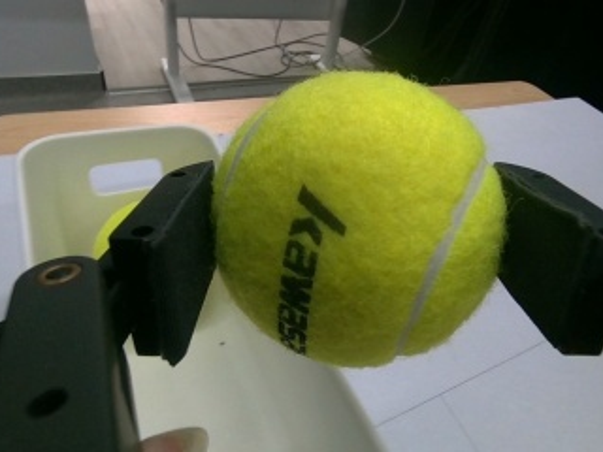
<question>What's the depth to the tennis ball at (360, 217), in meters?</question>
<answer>Maybe 0.075 meters.</answer>
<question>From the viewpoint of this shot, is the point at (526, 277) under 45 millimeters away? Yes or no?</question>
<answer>No</answer>
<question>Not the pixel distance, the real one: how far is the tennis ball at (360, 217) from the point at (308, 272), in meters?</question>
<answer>0.016 meters</answer>
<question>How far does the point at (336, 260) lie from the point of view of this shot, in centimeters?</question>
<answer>It's 7.8 centimeters away.</answer>
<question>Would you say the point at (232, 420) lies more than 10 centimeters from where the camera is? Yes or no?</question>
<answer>Yes</answer>
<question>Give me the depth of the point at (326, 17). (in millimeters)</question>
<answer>Maybe 1869 millimeters.</answer>
